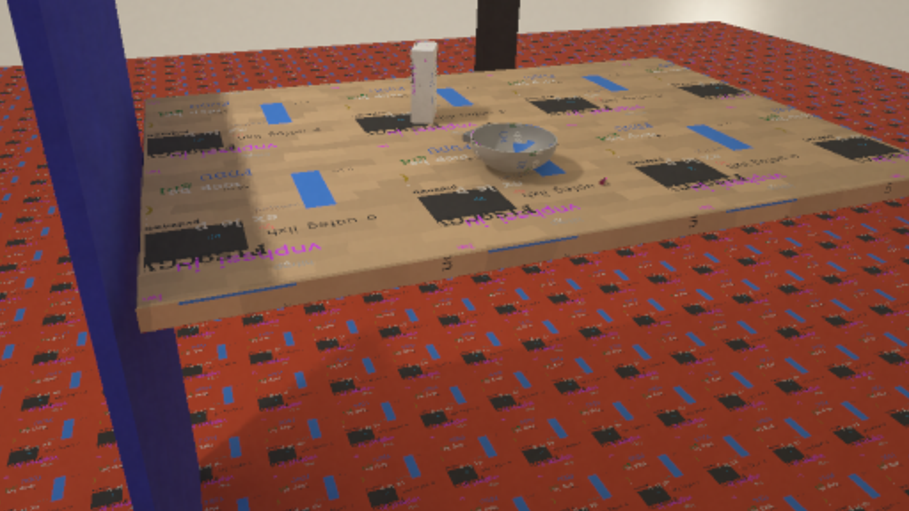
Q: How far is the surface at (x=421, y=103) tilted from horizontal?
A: about 90 deg
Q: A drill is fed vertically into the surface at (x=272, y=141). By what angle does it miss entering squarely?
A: about 0 deg
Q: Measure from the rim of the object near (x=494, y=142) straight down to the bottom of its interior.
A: about 35 millimeters
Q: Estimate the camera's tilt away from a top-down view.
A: about 60 deg
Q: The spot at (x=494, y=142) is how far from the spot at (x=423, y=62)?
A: about 184 millimeters
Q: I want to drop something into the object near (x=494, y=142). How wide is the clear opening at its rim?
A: about 111 millimeters
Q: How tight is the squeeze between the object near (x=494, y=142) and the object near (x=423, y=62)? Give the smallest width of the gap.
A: about 146 millimeters
